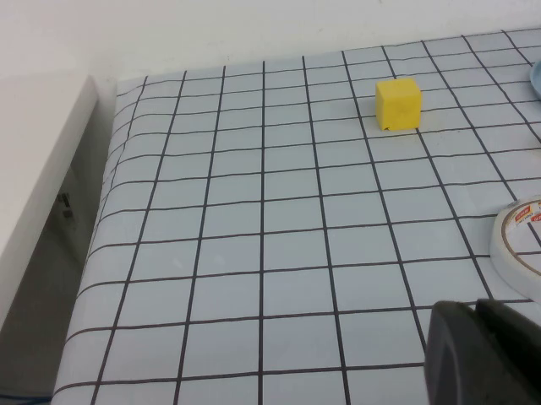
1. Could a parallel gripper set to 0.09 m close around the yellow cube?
Yes.
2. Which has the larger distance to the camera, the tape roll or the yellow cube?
That's the yellow cube.
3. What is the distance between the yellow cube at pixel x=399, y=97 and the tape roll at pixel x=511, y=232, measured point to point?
That's roughly 0.167 m.
